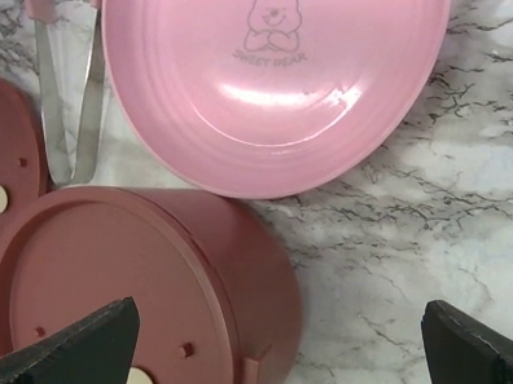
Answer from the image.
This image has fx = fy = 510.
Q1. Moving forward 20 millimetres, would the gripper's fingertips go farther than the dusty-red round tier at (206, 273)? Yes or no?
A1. No.

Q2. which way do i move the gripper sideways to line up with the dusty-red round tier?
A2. Left.

